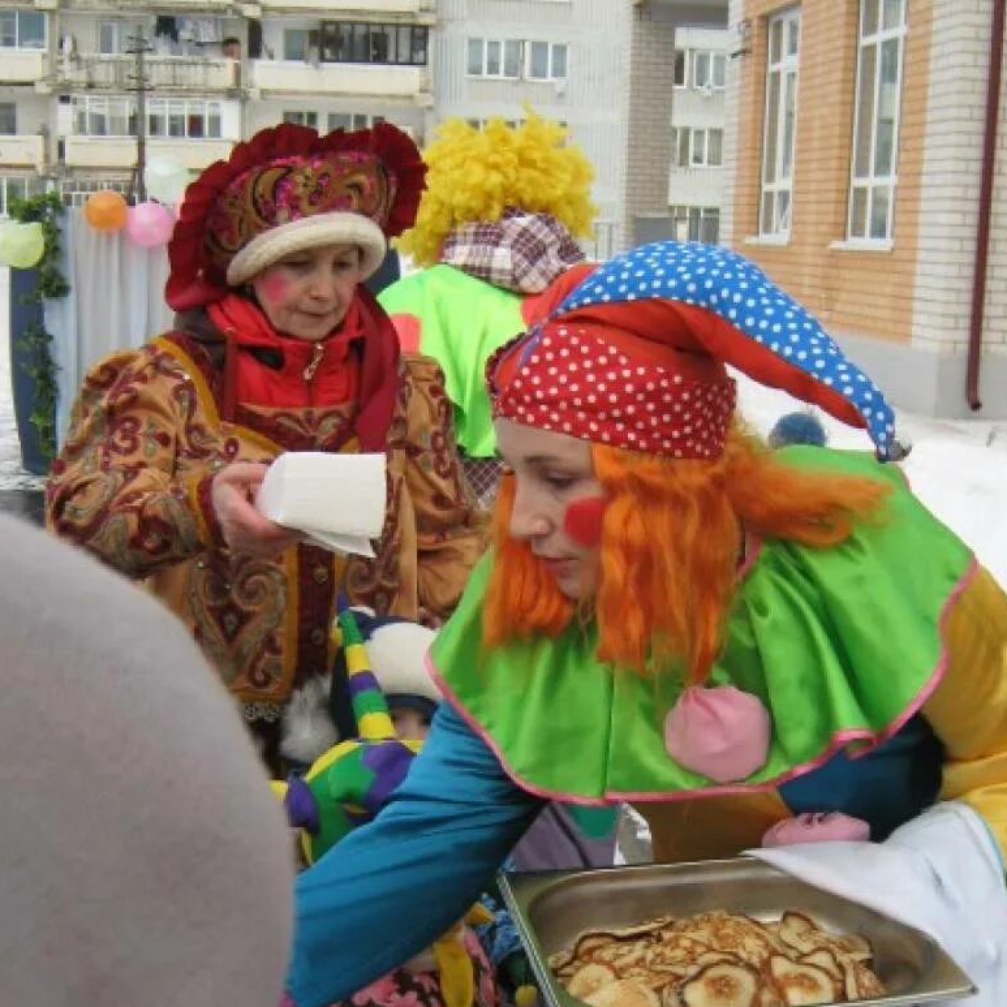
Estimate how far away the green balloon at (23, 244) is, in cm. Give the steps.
Endpoints: (0, 244), (45, 244)
Actual size ≈ 32.1 cm
Apparent size = 45 - 0 = 45 px
Focal length ≈ 1640 px
Depth = focal length · actual size / apparent size = 1640 · 32.1 / 45 = 1169.9 cm
